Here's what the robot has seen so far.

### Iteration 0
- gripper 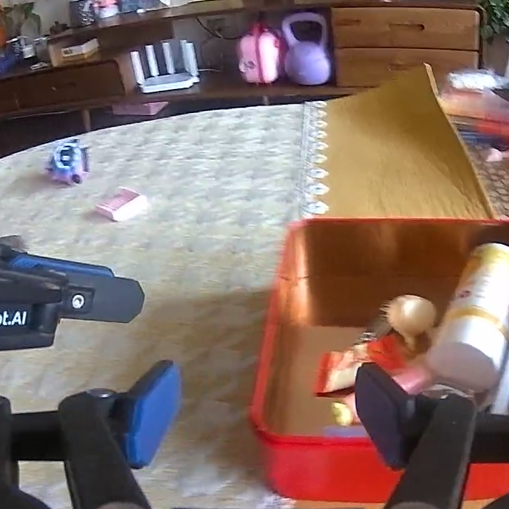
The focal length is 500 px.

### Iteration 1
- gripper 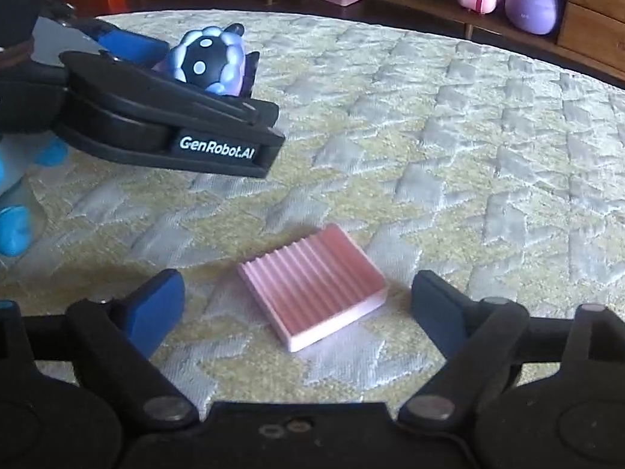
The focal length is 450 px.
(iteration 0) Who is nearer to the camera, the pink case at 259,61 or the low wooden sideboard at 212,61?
pink case

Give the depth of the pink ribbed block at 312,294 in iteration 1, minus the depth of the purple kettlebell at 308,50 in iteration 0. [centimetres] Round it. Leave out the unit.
-149

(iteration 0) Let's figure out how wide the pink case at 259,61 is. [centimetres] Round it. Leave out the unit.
15

